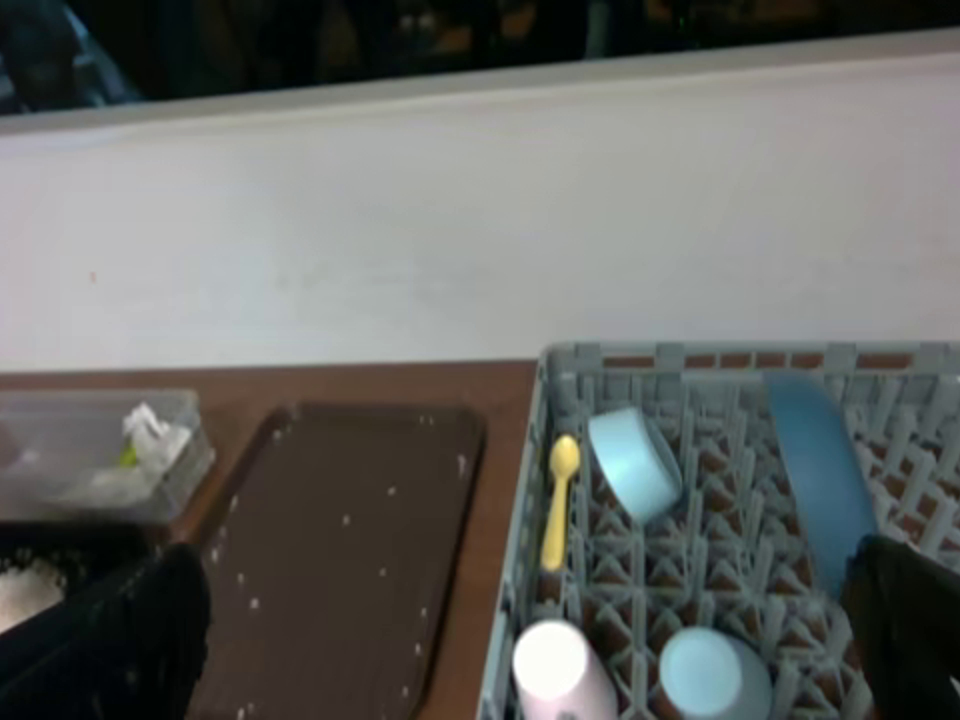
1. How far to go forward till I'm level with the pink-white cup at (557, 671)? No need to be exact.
Around 26 cm forward.
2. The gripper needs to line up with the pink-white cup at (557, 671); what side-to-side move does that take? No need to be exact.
3 cm to the right, roughly.
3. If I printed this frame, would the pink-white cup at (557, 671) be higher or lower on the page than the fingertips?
The pink-white cup at (557, 671) is lower in the frame.
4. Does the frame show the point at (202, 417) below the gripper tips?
No.
